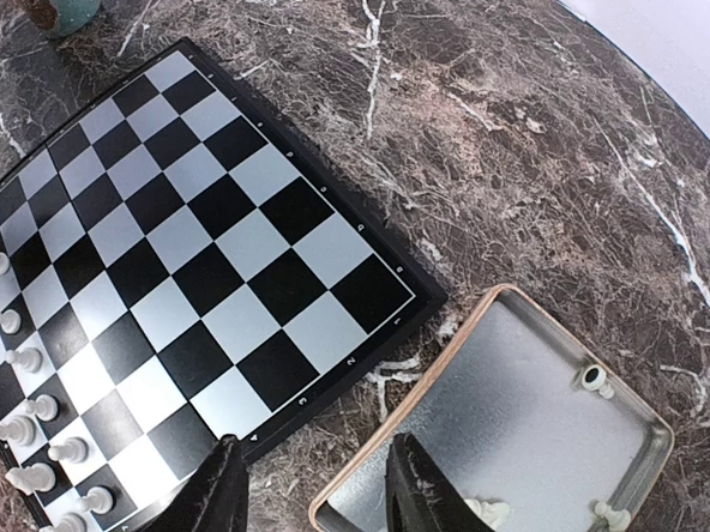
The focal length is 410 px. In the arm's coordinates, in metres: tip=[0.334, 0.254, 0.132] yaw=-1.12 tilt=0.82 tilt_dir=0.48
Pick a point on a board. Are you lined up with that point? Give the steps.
Board: at (202, 286)
Going straight down, the gripper lands at: (326, 424)
Offset right in the image ≈ -0.067 m
Offset up in the image ≈ 0.073 m
Image right, in the arm's axes = (cos(yaw), sin(yaw)) = (cos(-1.12), sin(-1.12)) = (0.436, -0.900)
Image up, in the arm's axes = (-sin(yaw), cos(yaw)) = (0.900, 0.436)
Move = offset right × image right + offset up × image up = -0.067 × (0.436, -0.900) + 0.073 × (0.900, 0.436) = (0.036, 0.092) m
New position = tip + move = (0.334, 0.254) + (0.036, 0.092) = (0.370, 0.346) m
Distance to move = √(0.036² + 0.092²) = 0.099 m
Lined up (within 0.02 m)? 0.099 ≥ 0.02, so no
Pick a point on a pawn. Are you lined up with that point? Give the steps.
Pawn: at (26, 358)
Going straight down, the gripper lands at: (326, 424)
Offset right in the image ≈ -0.181 m
Offset up in the image ≈ 0.024 m
Image right, in the arm's axes = (cos(yaw), sin(yaw)) = (cos(-1.12), sin(-1.12)) = (0.436, -0.900)
Image up, in the arm's axes = (-sin(yaw), cos(yaw)) = (0.900, 0.436)
Move = offset right × image right + offset up × image up = -0.181 × (0.436, -0.900) + 0.024 × (0.900, 0.436) = (-0.057, 0.173) m
New position = tip + move = (0.334, 0.254) + (-0.057, 0.173) = (0.277, 0.427) m
Distance to move = √((-0.057)² + 0.173²) = 0.182 m
Lined up (within 0.02 m)? 0.182 ≥ 0.02, so no
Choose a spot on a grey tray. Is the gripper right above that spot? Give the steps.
Grey tray: at (500, 411)
Going straight down, the gripper lands at: (326, 424)
Offset right in the image ≈ 0.098 m
Offset up in the image ≈ -0.001 m
Image right, in the arm's axes = (cos(yaw), sin(yaw)) = (cos(-1.12), sin(-1.12)) = (0.436, -0.900)
Image up, in the arm's axes = (-sin(yaw), cos(yaw)) = (0.900, 0.436)
Move = offset right × image right + offset up × image up = 0.098 × (0.436, -0.900) + (-0.001) × (0.900, 0.436) = (0.042, -0.089) m
New position = tip + move = (0.334, 0.254) + (0.042, -0.089) = (0.376, 0.165) m
Distance to move = √(0.042² + (-0.089)²) = 0.098 m
Lined up (within 0.02 m)? 0.098 ≥ 0.02, so no
